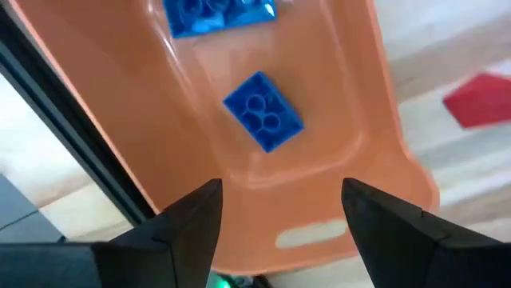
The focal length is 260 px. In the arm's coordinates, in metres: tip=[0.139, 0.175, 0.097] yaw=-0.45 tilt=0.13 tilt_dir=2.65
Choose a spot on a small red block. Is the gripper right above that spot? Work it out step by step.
Small red block: at (477, 104)
Going straight down, the gripper lands at: (287, 135)
Error right in the image ≈ 0.130 m
Error up in the image ≈ 0.021 m
Image right, in the arm's axes = (cos(yaw), sin(yaw)) = (cos(-0.45), sin(-0.45)) = (0.900, -0.435)
Image up, in the arm's axes = (-sin(yaw), cos(yaw)) = (0.435, 0.900)
Move = error right × image right + error up × image up = 0.130 × (0.900, -0.435) + 0.021 × (0.435, 0.900) = (0.126, -0.038) m
Target = tip + move = (0.139, 0.175) + (0.126, -0.038) = (0.265, 0.137) m
Distance to move = √(0.126² + (-0.038)²) = 0.132 m
Lined up (within 0.02 m)? 0.132 ≥ 0.02, so no
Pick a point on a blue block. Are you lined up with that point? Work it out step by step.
Blue block: at (256, 103)
Going straight down, the gripper lands at: (287, 135)
Error right in the image ≈ -0.022 m
Error up in the image ≈ 0.023 m
Image right, in the arm's axes = (cos(yaw), sin(yaw)) = (cos(-0.45), sin(-0.45)) = (0.900, -0.435)
Image up, in the arm's axes = (-sin(yaw), cos(yaw)) = (0.435, 0.900)
Move = error right × image right + error up × image up = -0.022 × (0.900, -0.435) + 0.023 × (0.435, 0.900) = (-0.010, 0.030) m
Target = tip + move = (0.139, 0.175) + (-0.010, 0.030) = (0.129, 0.205) m
Distance to move = √((-0.010)² + 0.030²) = 0.032 m
Lined up (within 0.02 m)? 0.032 ≥ 0.02, so no
